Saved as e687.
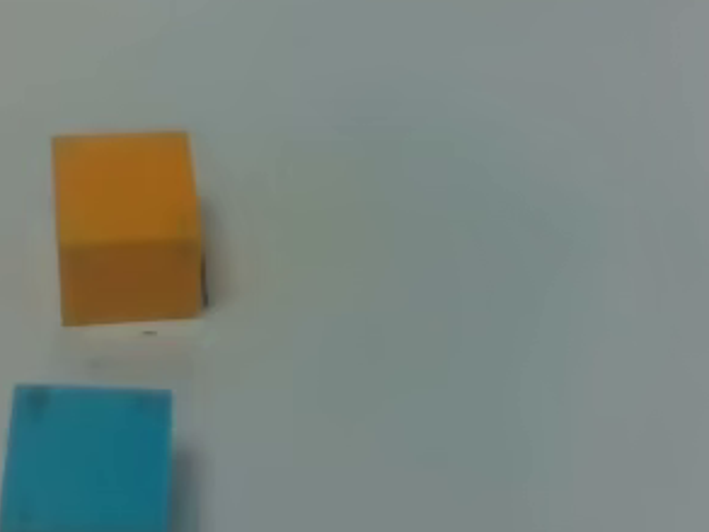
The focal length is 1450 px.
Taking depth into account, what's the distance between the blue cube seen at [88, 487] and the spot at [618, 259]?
My estimate is 19.4 centimetres.
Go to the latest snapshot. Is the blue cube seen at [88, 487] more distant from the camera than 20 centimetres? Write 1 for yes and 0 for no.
1
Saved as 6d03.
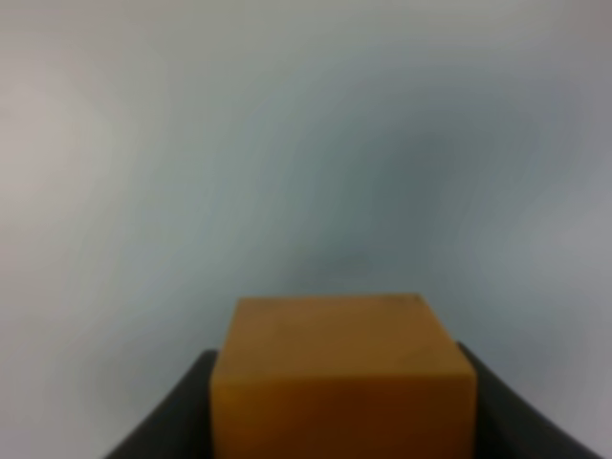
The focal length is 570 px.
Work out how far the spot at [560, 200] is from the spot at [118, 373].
About 15.5 centimetres, straight-line.
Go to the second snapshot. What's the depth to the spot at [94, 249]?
I'd estimate 17.1 centimetres.
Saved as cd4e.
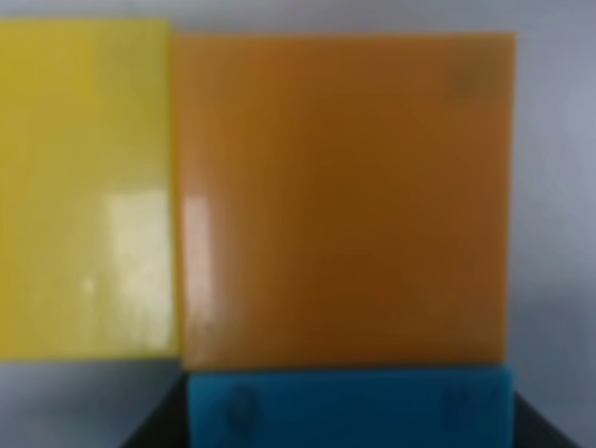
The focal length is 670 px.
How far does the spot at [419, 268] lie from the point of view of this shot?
About 8.9 centimetres.
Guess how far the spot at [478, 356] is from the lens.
9.1 centimetres, roughly.
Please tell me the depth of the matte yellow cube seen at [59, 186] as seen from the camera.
Close to 9.2 centimetres.
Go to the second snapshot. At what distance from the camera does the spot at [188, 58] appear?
Approximately 17.0 centimetres.
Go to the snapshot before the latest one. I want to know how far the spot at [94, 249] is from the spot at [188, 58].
Estimated: 6.3 centimetres.
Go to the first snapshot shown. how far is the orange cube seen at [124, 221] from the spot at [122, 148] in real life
About 2.7 centimetres apart.
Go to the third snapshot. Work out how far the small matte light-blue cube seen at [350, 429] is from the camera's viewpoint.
Its depth is about 9.1 centimetres.
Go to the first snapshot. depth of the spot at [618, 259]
Roughly 46.5 centimetres.
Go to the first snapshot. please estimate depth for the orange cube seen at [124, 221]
40.3 centimetres or so.
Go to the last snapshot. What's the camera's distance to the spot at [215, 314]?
Approximately 9.1 centimetres.
